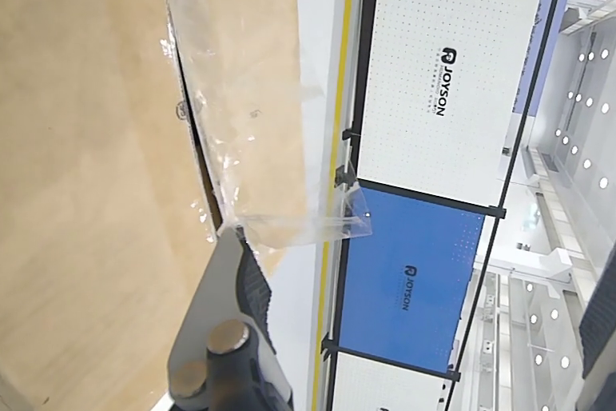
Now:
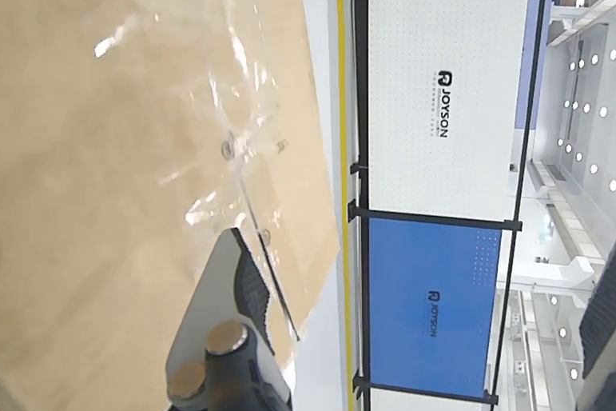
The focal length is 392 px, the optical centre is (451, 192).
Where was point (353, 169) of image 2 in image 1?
[345, 136]
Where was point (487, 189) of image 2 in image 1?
[478, 171]
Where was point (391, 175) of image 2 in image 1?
[383, 146]
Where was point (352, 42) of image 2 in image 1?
[359, 5]
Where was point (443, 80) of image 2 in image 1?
[446, 57]
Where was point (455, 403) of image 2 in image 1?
[419, 375]
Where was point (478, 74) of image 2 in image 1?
[483, 56]
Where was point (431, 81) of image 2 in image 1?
[435, 57]
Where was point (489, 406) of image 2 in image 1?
[451, 381]
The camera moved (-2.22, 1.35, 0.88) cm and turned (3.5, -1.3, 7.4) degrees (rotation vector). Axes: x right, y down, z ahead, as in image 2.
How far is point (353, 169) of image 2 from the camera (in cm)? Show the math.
Match in image 1: (345, 136)
Lens distortion: small
With the camera's turn undone = (345, 136) rotated by (-3.5, 1.3, -7.4) degrees = (350, 174)
Parallax in y = 174 - 169 = 5 px, too small to triangulate
Estimated depth ~ 264.7 cm
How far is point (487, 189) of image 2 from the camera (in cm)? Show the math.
Match in image 1: (478, 171)
Lens distortion: small
With the camera's turn undone = (478, 171) rotated by (-3.5, 1.3, -7.4) degrees = (485, 191)
Parallax in x = 485 - 487 = -2 px, too small to triangulate
Estimated depth ~ 255.5 cm
